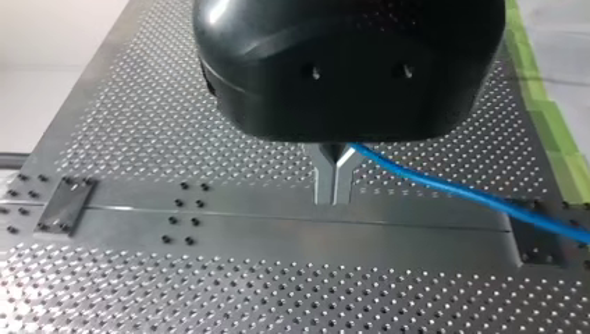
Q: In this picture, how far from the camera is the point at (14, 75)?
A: The camera is 75.0 inches from the point at (14, 75).
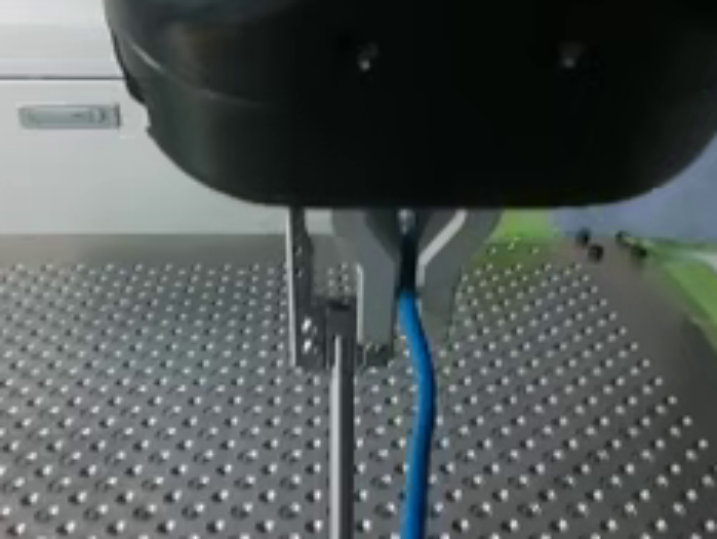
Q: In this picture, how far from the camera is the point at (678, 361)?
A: The camera is 20.4 inches from the point at (678, 361).
